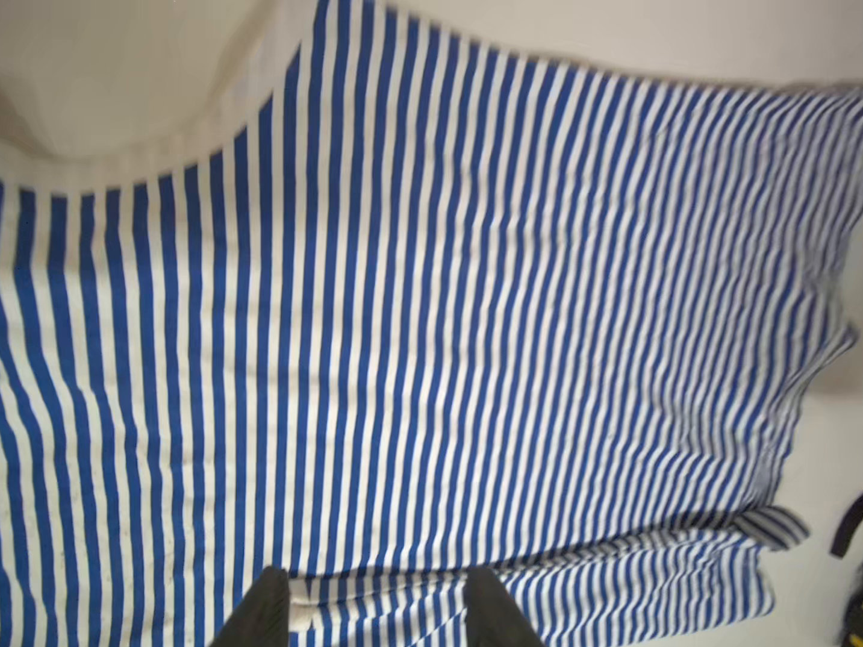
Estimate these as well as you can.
- Q: lateral offset of the striped cloth located at (377, 347) from the end effector's fingertips. Use cm. Reply in plain English.
- 0.2 cm to the right to line up with the striped cloth located at (377, 347).
- How far ahead of the fingertips, along the gripper's axis, is the striped cloth located at (377, 347) (cm)? Tell me briefly.
- Something like 12.0 cm.
